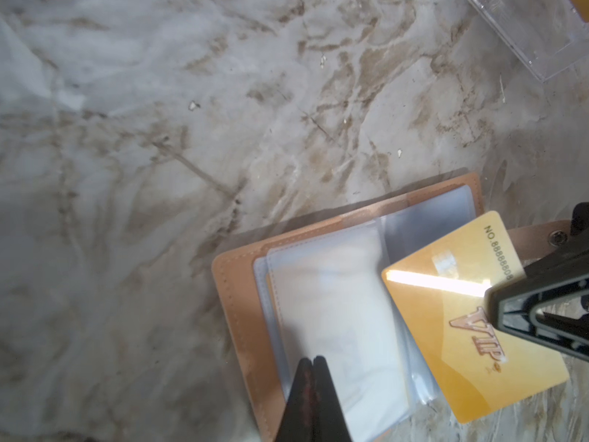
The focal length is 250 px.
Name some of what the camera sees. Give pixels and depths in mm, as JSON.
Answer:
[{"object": "gold credit card", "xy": [460, 355], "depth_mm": 111}, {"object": "card holder", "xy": [243, 305], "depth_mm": 98}]

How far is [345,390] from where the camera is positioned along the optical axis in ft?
0.353

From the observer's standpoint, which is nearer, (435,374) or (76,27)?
(76,27)

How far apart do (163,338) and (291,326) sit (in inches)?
1.85

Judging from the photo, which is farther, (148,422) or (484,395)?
(484,395)

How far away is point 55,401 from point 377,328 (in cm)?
12.0

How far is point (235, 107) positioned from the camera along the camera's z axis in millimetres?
105

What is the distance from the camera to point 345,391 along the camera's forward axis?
0.353 ft

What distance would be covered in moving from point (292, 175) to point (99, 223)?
7.1 cm

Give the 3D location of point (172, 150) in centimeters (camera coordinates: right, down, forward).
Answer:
(-4.5, -2.4, 9.6)

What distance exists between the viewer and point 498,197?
0.163 m

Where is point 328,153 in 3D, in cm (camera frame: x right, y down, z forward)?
(1.7, -3.0, 11.8)

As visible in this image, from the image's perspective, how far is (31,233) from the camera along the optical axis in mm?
82

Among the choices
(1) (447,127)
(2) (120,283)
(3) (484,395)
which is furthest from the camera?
(1) (447,127)

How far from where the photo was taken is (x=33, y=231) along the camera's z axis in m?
0.082

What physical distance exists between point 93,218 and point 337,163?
0.317 ft

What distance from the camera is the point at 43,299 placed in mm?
82

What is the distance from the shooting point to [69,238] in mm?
85
